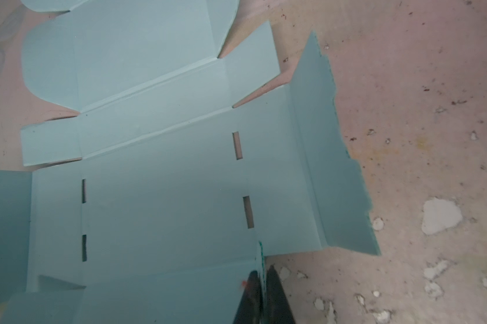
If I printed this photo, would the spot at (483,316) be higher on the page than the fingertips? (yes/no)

No

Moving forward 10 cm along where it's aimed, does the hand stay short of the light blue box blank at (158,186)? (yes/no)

No

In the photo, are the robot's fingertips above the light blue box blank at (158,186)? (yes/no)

No

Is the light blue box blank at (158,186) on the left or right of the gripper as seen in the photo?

Left

